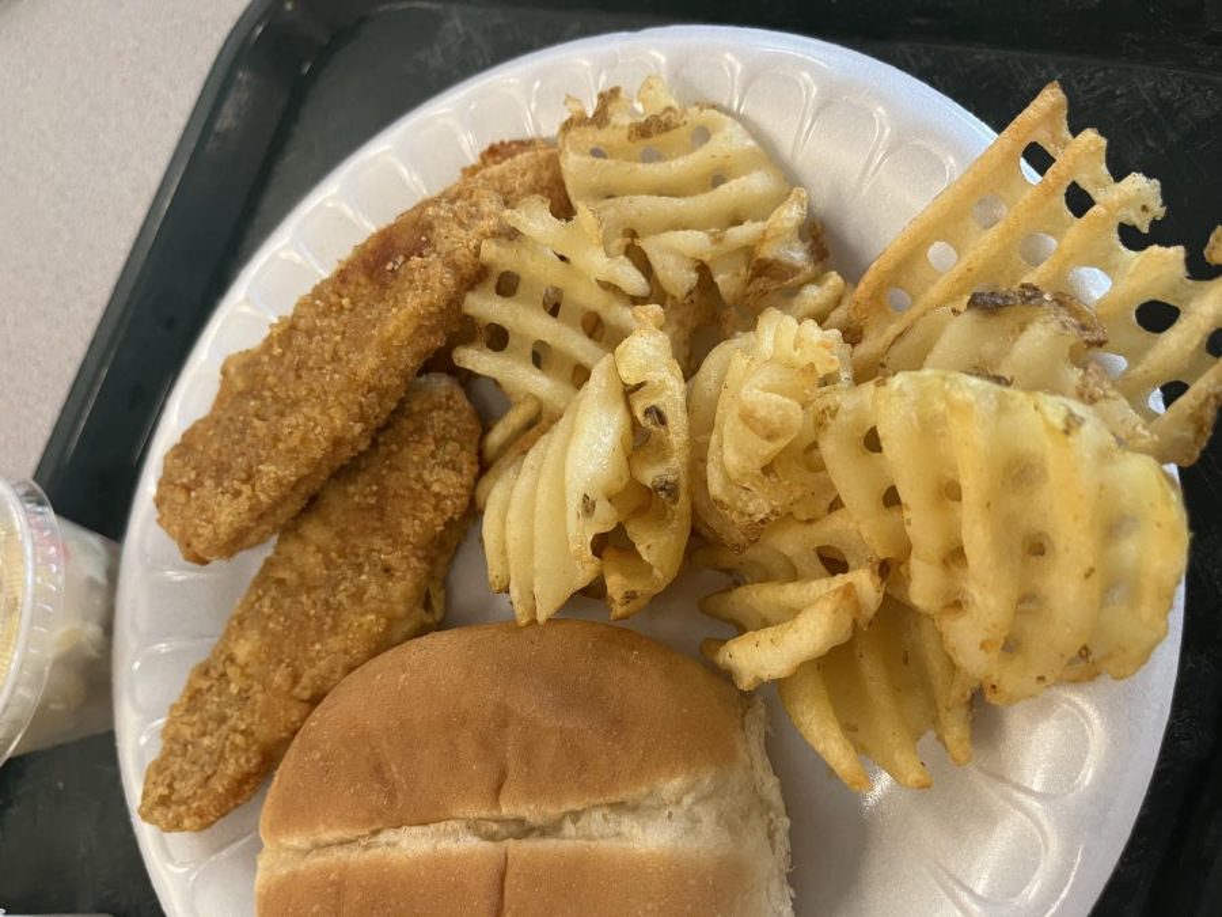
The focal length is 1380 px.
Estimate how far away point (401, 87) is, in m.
0.413
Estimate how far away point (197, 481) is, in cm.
32.0
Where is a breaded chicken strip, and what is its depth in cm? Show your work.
Pixel: (323, 607)
Endpoints: (160, 828), (470, 408)
Span in pixels = √((470 − 160)² + (828 − 408)²) = 522 px
Physical span ≈ 12.0 cm
Distance from the camera = focal length × physical span ÷ span in pixels = 1380 × 12.0 ÷ 522 = 31.7 cm
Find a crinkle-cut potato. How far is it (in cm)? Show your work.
Pixel: (1010, 525)
Endpoints: (828, 391), (1160, 639)
Span in pixels = √((1160 − 828)² + (639 − 391)²) = 414 px
Physical span ≈ 6.6 cm
Distance from the camera = focal length × physical span ÷ span in pixels = 1380 × 6.6 ÷ 414 = 22.0 cm
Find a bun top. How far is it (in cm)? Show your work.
Pixel: (505, 734)
Endpoints: (281, 766), (742, 701)
Span in pixels = √((742 − 281)² + (766 − 701)²) = 466 px
Physical span ≈ 9.4 cm
Distance from the camera = focal length × physical span ÷ span in pixels = 1380 × 9.4 ÷ 466 = 27.8 cm
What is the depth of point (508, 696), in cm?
27.9
